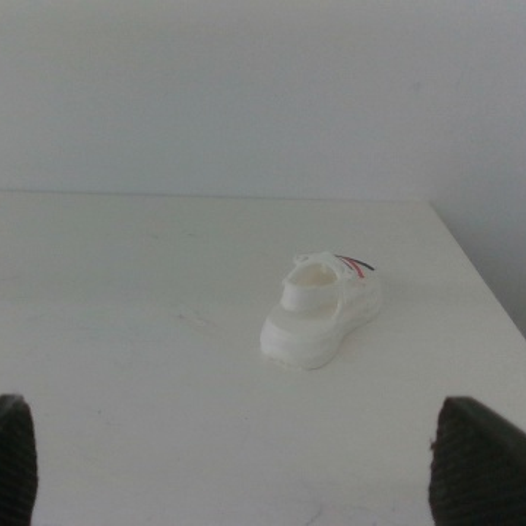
Looking down the gripper's axis, the fingertips are behind the shoe at pixel (330, 297) by 294 millimetres.
For the fingers to line up with the shoe at pixel (330, 297), the hand should shift 77 millimetres to the right.
